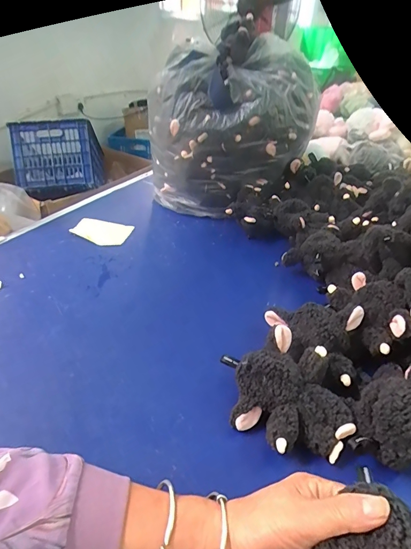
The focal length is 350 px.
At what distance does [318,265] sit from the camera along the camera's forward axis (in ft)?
1.98

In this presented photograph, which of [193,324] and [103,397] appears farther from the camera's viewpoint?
[193,324]

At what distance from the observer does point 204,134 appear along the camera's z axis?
0.72 m

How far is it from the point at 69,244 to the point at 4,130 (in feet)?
3.70

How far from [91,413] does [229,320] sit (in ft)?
0.77

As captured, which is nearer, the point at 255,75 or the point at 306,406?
the point at 306,406

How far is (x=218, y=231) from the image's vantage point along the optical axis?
2.513 ft

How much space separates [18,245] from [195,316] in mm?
397

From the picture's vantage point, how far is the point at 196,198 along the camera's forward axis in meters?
0.80

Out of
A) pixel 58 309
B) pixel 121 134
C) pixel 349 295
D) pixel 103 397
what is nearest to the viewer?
pixel 103 397

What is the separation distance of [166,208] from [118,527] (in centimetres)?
67.3

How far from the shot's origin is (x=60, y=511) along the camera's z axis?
25.5 cm

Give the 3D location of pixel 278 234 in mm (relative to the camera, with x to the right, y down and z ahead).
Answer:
(152, -84, 729)

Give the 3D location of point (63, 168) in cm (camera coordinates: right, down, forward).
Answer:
(-63.6, -47.7, 156.8)

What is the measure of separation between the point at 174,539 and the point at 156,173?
2.415 feet

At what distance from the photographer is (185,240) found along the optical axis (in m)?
0.74

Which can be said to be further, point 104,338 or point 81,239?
point 81,239

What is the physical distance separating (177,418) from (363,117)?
1224 mm

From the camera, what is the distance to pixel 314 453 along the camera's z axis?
36.3 centimetres

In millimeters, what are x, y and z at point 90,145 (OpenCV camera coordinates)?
(-528, -592, 1599)

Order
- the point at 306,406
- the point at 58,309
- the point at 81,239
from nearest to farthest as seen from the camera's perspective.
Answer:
the point at 306,406, the point at 58,309, the point at 81,239

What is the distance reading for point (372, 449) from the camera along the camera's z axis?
35.0cm

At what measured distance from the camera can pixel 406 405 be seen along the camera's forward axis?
0.34m
